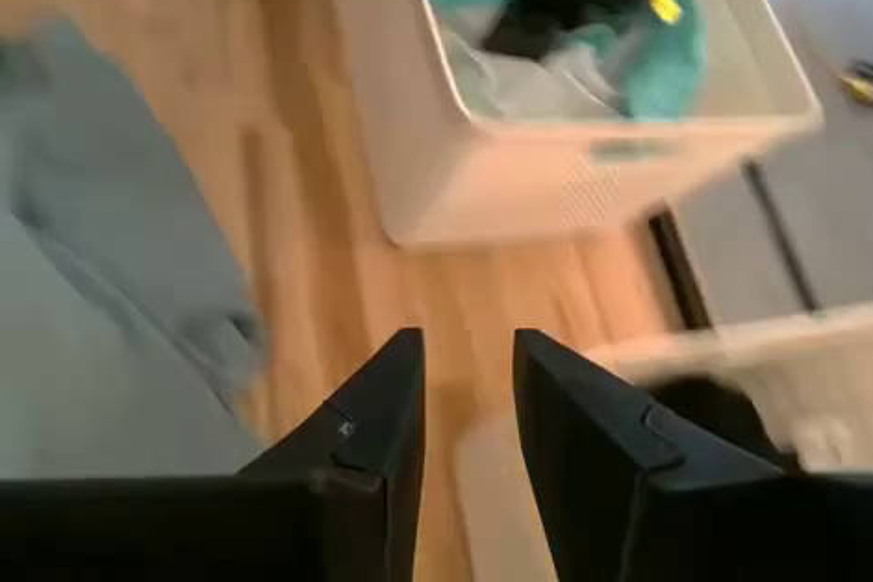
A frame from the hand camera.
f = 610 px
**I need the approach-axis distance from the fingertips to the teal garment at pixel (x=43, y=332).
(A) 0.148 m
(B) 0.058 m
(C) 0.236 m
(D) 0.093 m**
C

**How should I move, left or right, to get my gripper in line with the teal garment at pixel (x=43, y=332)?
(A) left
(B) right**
A

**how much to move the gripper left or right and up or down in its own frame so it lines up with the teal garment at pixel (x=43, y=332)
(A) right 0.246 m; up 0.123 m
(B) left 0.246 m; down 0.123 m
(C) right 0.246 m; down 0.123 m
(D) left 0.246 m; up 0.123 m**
B

